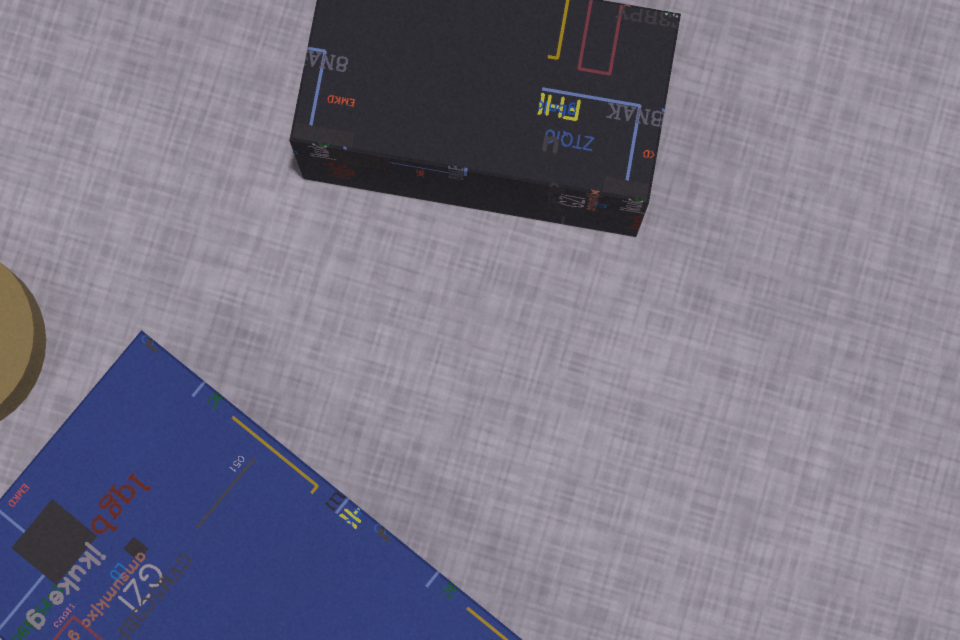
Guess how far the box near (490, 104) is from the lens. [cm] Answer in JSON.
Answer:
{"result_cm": 61.6}
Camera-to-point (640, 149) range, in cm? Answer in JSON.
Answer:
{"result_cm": 61.4}
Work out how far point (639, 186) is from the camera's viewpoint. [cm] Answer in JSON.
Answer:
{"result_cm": 61.3}
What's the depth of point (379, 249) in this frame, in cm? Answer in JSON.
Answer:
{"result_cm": 66.3}
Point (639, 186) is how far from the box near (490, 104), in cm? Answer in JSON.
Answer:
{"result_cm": 4.7}
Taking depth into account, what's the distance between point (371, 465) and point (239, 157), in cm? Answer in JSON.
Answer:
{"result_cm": 10.1}
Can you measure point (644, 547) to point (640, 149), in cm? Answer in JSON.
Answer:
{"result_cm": 11.9}
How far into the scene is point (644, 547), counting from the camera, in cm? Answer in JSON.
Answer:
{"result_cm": 65.0}
